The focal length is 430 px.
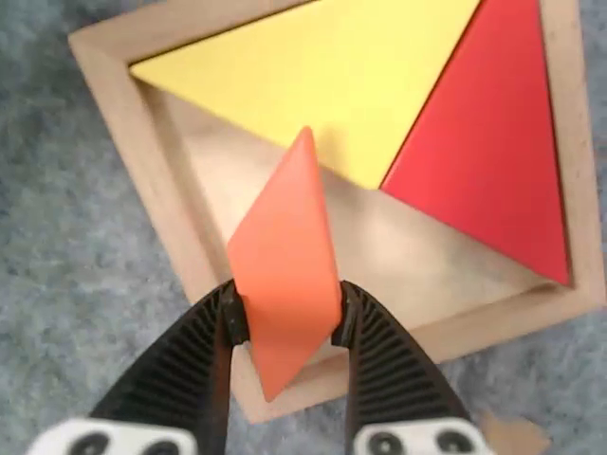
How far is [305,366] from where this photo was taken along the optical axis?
0.469 feet

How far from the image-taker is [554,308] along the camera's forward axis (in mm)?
138

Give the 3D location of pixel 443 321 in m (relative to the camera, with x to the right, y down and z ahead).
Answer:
(0.047, 0.032, 0.141)

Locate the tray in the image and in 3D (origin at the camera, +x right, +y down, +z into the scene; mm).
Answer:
(172, 218), at (-36, -1, 123)

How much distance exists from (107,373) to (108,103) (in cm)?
8.7

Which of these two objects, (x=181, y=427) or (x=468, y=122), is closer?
(x=181, y=427)

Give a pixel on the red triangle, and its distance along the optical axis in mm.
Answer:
(493, 142), 120 mm

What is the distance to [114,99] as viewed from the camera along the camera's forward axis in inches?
4.40

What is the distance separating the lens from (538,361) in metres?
0.15

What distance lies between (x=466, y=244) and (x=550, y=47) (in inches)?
2.33

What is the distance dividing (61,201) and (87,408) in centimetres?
7.1

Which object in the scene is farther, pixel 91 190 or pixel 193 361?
pixel 91 190

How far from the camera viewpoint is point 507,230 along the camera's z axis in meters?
0.13

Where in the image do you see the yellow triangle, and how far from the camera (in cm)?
(322, 77), 11.1 cm

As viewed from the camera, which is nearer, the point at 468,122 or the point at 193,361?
the point at 193,361

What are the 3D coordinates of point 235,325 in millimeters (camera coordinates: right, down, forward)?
(-16, 26, 110)

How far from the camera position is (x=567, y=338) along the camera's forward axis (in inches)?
6.02

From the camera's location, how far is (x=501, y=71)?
115mm

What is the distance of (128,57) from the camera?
10.8cm

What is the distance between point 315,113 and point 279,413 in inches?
3.75
